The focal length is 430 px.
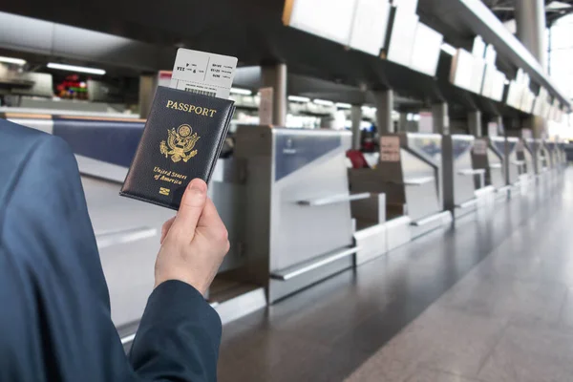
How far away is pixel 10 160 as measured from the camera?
409mm

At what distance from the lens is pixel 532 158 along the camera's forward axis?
49.2 feet

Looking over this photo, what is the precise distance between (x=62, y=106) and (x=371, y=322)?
7.54 m

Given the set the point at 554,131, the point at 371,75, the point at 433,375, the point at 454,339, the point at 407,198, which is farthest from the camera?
the point at 554,131

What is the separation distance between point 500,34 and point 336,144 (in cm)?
750

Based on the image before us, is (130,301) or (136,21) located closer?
(130,301)

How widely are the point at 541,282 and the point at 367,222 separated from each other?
76.3 inches

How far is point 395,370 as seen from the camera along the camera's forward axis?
2.28 meters

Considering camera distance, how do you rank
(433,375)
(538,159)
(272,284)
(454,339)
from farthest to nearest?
(538,159) → (272,284) → (454,339) → (433,375)

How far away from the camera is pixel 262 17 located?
6273mm

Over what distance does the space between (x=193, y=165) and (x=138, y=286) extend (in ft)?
6.71

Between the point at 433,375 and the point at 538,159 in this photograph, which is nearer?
the point at 433,375

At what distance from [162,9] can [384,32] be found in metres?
3.03

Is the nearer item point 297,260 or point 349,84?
point 297,260

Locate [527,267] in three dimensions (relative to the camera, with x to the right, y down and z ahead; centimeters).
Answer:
(238, 76, 425)

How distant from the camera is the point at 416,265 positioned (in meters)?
4.37

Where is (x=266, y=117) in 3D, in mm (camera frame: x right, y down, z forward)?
(-153, -571, 3365)

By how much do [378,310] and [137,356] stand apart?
9.18ft

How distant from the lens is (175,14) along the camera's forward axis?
20.2 ft

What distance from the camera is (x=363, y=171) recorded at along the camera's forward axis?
627cm

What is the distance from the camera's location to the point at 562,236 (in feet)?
18.6

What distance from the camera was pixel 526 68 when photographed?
13430 millimetres

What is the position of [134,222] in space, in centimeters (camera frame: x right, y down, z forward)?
(-87, 18, 247)
